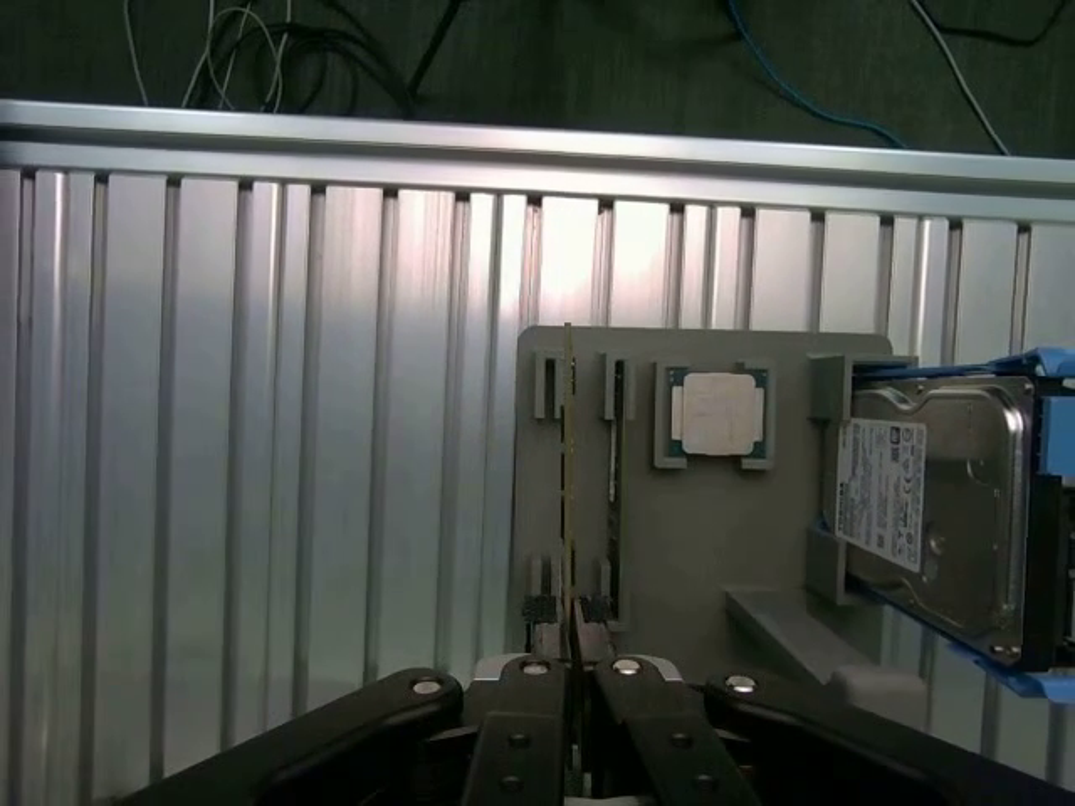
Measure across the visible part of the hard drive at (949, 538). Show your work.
Actual size ≈ 10.0 cm
Edges: (949, 378), (949, 635)
Size in pixels = 635 - 378 = 257 px
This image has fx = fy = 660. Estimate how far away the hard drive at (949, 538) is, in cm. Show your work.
Depth = focal length · actual size / size in pixels = 660 · 10.0 / 257 = 25.7 cm
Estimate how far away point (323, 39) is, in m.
1.210
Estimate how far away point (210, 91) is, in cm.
122.4
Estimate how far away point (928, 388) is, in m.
0.274
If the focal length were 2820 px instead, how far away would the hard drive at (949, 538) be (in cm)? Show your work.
Depth = focal length · actual size / size in pixels = 2820 · 10.0 / 257 = 109.7 cm
